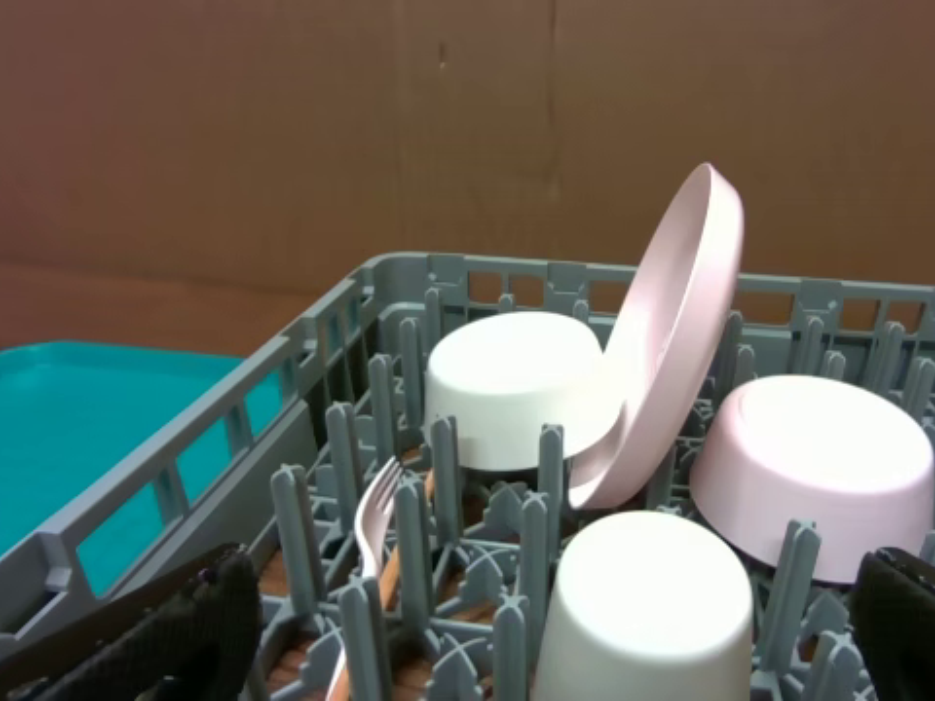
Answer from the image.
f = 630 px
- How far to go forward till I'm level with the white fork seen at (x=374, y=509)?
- 16.3 cm
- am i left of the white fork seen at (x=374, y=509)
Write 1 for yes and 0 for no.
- 0
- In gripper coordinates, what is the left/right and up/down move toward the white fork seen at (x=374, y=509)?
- left by 8.6 cm, down by 11.9 cm
